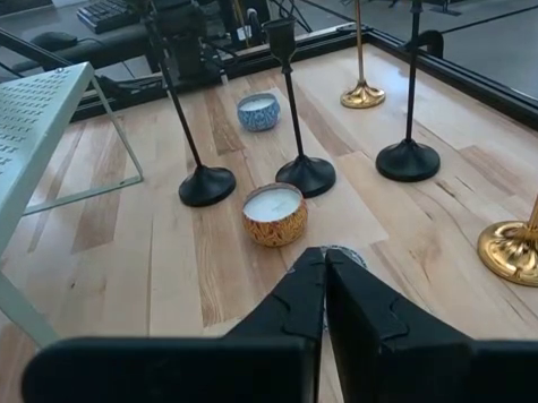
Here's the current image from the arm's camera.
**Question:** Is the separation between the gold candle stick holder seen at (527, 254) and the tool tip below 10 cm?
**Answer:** no

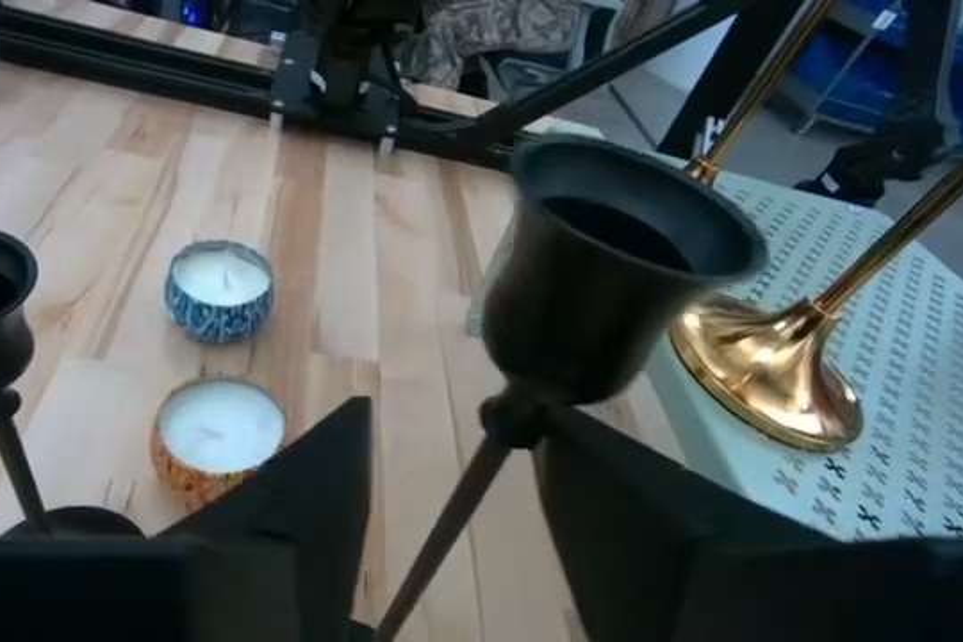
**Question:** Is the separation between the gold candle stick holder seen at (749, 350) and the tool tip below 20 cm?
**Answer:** yes

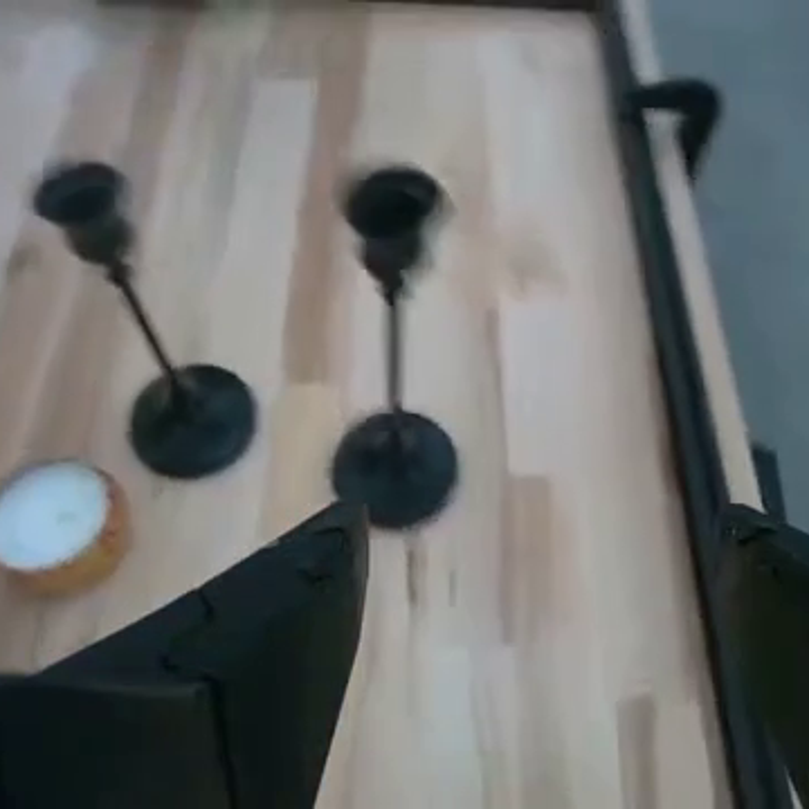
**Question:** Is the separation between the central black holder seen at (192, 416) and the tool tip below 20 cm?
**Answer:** no

